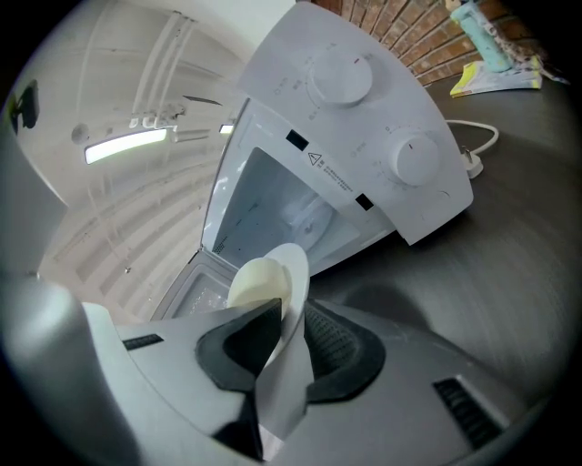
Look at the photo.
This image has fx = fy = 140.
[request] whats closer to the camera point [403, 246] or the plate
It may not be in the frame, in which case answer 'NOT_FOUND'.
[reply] Going with the plate.
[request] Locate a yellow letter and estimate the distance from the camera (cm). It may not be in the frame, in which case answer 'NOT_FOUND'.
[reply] NOT_FOUND
